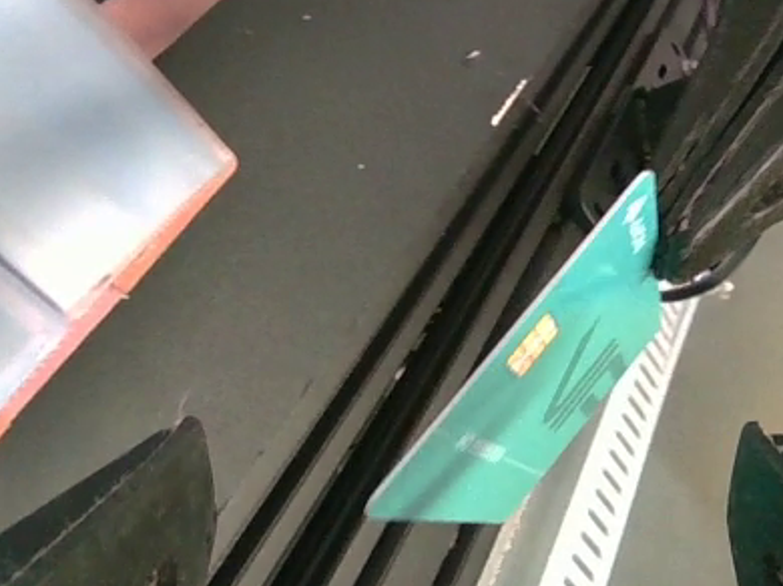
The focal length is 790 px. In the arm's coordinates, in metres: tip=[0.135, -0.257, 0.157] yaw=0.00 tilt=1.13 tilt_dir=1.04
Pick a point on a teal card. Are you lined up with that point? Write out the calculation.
Teal card: at (539, 386)
Going straight down, the gripper lands at: (426, 477)
Offset right in the image ≈ 0.021 m
Offset up in the image ≈ 0.014 m
Image right, in the arm's axes = (cos(yaw), sin(yaw)) = (cos(0.00), sin(0.00)) = (1.000, 0.000)
Image up, in the arm's axes = (-sin(yaw), cos(yaw)) = (0.000, 1.000)
Move = offset right · image right + offset up · image up = 0.021 · (1.000, 0.000) + 0.014 · (0.000, 1.000) = (0.021, 0.014) m
Goal = tip + move = (0.135, -0.257) + (0.021, 0.014) = (0.156, -0.243) m
Distance to move = √(0.021² + 0.014²) = 0.025 m
Lined up (within 0.02 m)? 0.025 ≥ 0.02, so no
